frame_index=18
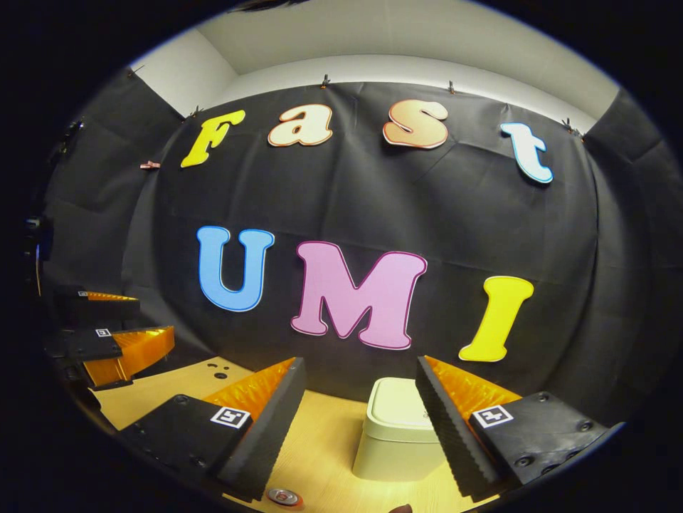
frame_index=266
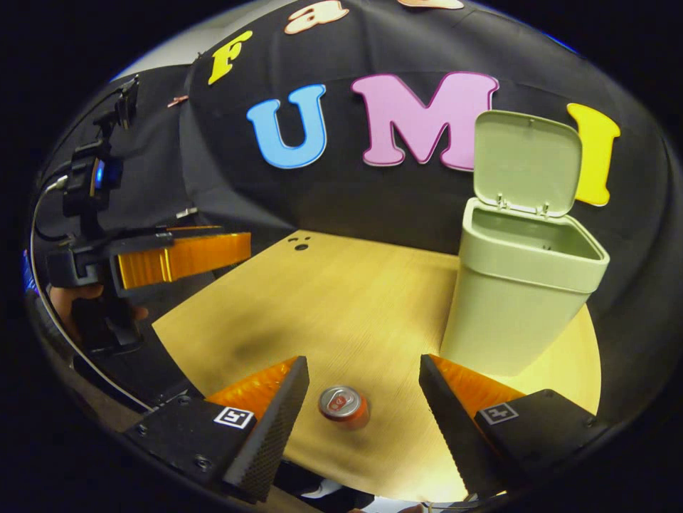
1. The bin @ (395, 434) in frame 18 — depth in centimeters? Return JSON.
{"estimate_cm": 24.4}
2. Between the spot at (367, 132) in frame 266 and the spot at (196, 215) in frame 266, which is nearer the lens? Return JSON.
{"estimate": "spot at (367, 132) in frame 266"}
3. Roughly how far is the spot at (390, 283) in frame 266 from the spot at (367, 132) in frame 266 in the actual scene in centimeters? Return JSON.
{"estimate_cm": 44.5}
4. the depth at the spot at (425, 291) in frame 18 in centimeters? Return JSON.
{"estimate_cm": 54.4}
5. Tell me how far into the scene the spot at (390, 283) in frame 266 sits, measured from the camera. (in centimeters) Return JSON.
{"estimate_cm": 56.2}
